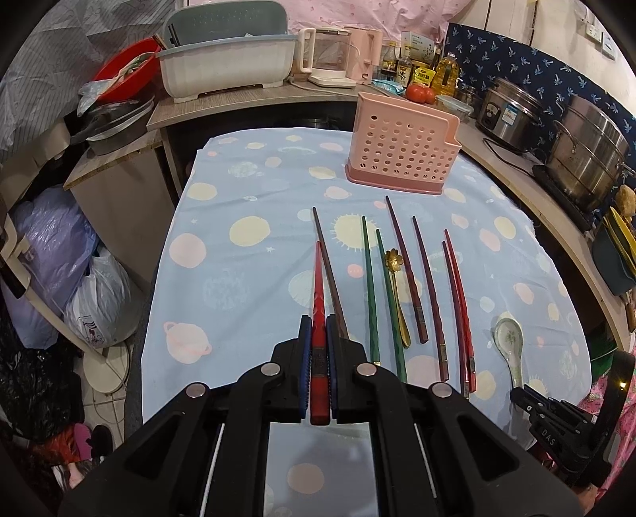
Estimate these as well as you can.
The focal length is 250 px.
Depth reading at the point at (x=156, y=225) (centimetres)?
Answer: Roughly 70 cm
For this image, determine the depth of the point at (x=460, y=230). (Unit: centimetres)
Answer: Roughly 35 cm
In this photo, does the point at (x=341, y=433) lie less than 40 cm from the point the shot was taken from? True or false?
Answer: True
